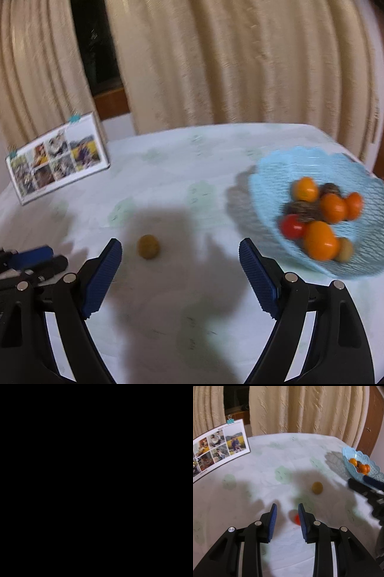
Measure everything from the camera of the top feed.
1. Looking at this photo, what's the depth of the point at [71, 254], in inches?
8.1 in, roughly.
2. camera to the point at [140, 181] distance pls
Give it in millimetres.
Around 327 mm.
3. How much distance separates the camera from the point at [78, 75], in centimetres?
It's about 49.1 cm away.
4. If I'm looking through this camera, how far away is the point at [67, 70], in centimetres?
Depth: 44.7 cm.
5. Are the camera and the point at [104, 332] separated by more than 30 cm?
No
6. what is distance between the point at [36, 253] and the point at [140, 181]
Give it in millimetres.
The distance is about 223 mm.
